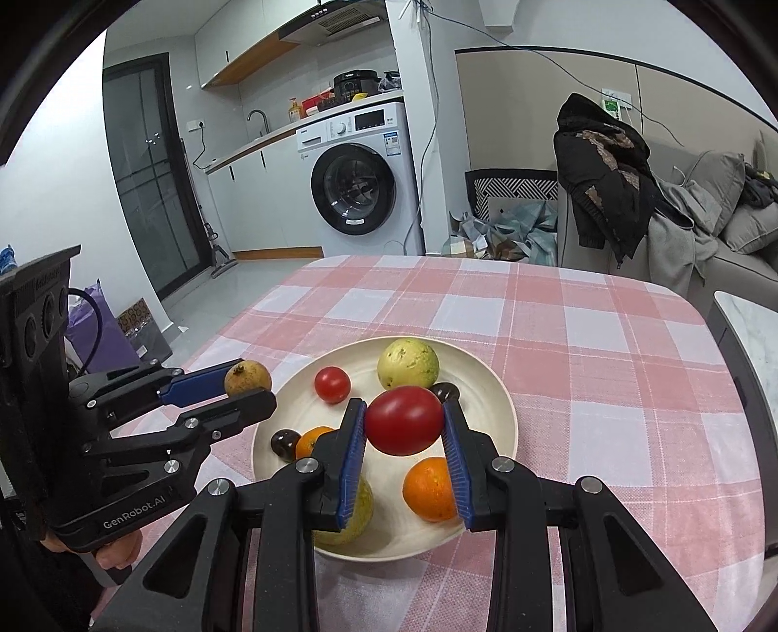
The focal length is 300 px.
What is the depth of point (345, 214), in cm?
140.2
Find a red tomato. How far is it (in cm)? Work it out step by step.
Position in the image: (403, 420)
Edges: (364, 420), (443, 420)
Span in the image = 443 − 364 = 79 px
Real span ≈ 3.0 cm
Depth = focal length × real span / span in the image = 300 × 3.0 / 79 = 11.4 cm
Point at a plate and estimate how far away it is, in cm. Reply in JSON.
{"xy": [395, 534], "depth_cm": 15.7}
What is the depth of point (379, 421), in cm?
10.6
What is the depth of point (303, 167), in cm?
142.3
